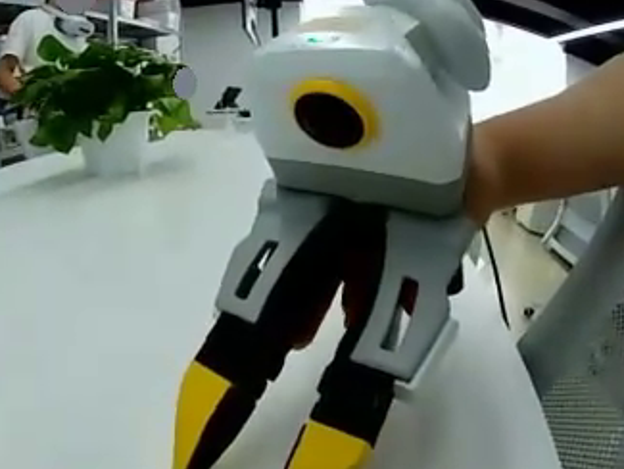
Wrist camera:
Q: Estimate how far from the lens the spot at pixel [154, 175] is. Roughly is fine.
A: approximately 0.7 metres
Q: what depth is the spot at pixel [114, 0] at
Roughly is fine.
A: approximately 2.9 metres
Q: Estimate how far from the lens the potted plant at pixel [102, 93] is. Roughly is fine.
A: approximately 0.6 metres
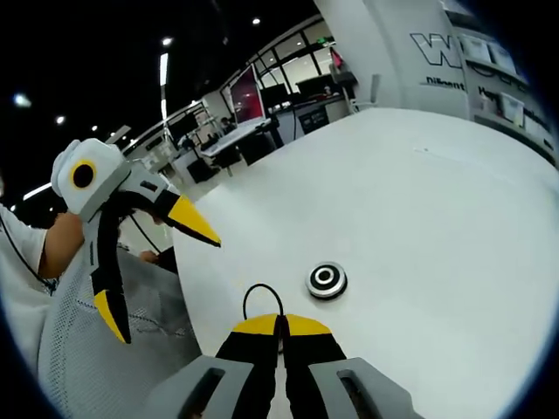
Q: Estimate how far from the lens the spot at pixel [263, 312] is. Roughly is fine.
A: approximately 0.2 metres
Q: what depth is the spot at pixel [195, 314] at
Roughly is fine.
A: approximately 0.2 metres
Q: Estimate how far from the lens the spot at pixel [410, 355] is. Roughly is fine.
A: approximately 0.1 metres
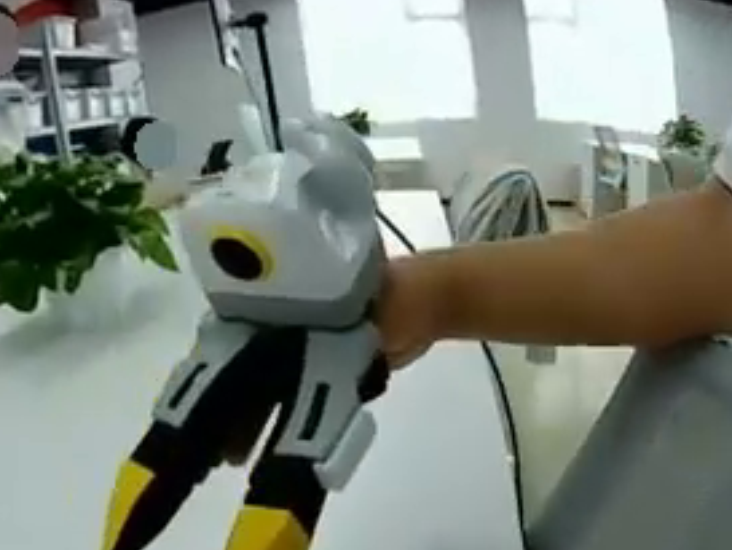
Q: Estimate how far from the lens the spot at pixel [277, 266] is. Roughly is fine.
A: approximately 0.2 metres
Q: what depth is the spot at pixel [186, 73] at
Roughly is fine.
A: approximately 5.5 metres
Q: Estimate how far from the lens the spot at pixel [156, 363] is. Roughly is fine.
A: approximately 0.7 metres
